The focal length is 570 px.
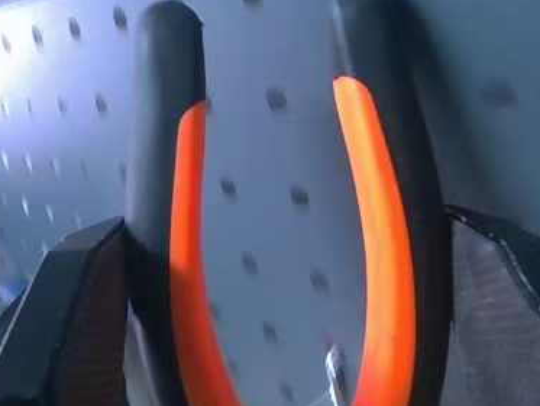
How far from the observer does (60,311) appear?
6.9cm

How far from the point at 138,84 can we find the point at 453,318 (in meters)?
0.06

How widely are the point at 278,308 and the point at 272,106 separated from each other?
63mm

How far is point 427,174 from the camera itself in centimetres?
9.0

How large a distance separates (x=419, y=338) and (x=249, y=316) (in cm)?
9.9

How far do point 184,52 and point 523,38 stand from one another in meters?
0.06

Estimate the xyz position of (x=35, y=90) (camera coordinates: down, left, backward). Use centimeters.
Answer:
(-4.3, 9.0, -21.0)

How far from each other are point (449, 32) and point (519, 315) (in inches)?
2.04

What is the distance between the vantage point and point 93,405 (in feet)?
0.24

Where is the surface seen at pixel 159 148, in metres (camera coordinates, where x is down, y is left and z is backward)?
(-0.009, 0.017, -0.088)

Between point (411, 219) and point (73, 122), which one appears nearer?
point (411, 219)

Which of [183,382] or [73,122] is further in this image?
[73,122]

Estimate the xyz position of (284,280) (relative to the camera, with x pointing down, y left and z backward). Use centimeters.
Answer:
(2.2, -0.4, -16.2)

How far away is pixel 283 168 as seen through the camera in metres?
0.14

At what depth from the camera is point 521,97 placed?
0.10m

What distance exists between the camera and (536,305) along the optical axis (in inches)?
2.85

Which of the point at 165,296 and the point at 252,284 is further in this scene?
the point at 252,284

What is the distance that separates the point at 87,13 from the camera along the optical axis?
0.17m

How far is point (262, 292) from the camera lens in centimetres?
17.1

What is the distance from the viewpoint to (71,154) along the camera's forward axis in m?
0.21

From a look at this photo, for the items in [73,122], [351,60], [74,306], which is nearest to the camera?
[74,306]

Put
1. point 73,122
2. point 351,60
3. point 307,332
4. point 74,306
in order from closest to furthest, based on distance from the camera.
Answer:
1. point 74,306
2. point 351,60
3. point 307,332
4. point 73,122
